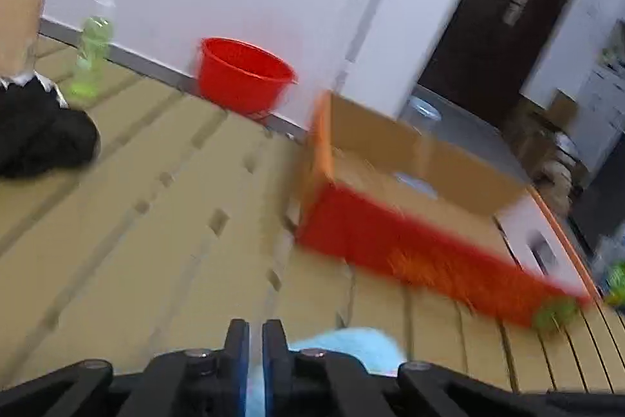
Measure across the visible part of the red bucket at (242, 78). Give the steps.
Actual size ≈ 27.3 cm
Edge pixels: (201, 61), (280, 93)
Size in the image = √((280 − 201)² + (93 − 61)²) = 85 px
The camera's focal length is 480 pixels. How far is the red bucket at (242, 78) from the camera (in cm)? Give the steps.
Distance = focal length × actual size ÷ size in the image = 480 × 27.3 ÷ 85 = 154.2 cm
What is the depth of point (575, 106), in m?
3.277
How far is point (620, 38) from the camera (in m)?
2.852
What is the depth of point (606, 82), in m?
2.936
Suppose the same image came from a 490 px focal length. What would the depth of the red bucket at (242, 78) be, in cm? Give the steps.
Distance = focal length × actual size ÷ size in the image = 490 × 27.3 ÷ 85 = 157.4 cm
